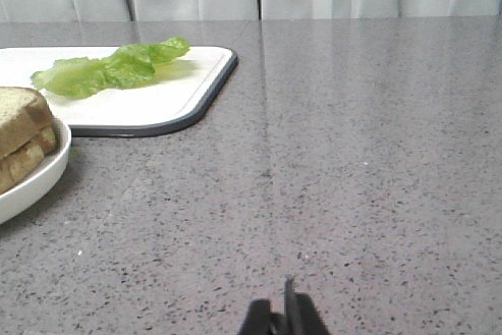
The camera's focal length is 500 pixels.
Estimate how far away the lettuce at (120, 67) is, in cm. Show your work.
Actual size ≈ 13.8 cm
Endpoints: (35, 86), (182, 55)
Size in pixels = √((182 - 35)² + (86 - 55)²) = 150 px
Depth = focal length · actual size / size in pixels = 500 · 13.8 / 150 = 46.0 cm
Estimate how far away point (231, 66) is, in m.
0.523
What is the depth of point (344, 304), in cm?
21.6
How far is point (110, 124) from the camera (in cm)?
38.6
